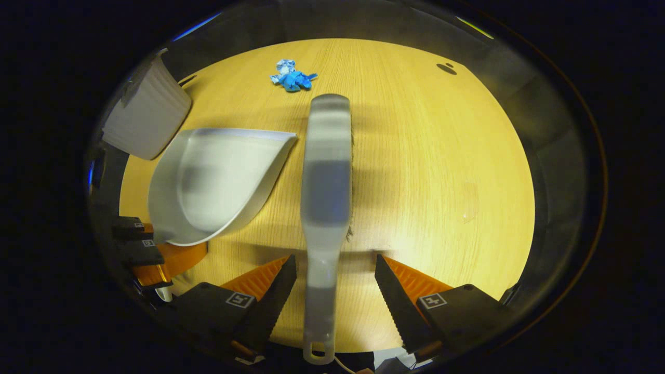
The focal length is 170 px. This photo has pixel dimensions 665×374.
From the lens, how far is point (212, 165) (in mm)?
158

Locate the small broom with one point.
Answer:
[327, 176]

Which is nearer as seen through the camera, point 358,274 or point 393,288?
point 393,288

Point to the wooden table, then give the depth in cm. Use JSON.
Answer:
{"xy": [441, 156], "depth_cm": 15.6}

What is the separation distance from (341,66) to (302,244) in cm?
27.8

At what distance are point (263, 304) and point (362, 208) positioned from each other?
11.9 centimetres

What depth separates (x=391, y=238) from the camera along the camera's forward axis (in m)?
0.14

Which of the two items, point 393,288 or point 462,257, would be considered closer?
point 393,288

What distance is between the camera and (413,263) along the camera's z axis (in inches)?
5.37

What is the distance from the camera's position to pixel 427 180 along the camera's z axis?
0.15 meters

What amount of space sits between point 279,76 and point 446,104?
9.64 inches

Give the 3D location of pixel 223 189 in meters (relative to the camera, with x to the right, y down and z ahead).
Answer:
(-0.120, -0.001, 0.152)

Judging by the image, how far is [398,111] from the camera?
0.545 feet

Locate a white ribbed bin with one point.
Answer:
[148, 117]

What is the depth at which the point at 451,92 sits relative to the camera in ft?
0.57

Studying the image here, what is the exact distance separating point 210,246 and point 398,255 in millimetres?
209

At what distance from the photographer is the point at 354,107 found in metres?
0.17

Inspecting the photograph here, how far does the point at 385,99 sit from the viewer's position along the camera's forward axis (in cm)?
16.9

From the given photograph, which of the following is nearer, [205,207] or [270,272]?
[270,272]

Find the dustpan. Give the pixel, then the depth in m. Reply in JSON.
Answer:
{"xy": [218, 176], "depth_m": 0.155}

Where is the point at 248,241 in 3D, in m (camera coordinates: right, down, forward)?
(-0.088, 0.059, 0.148)
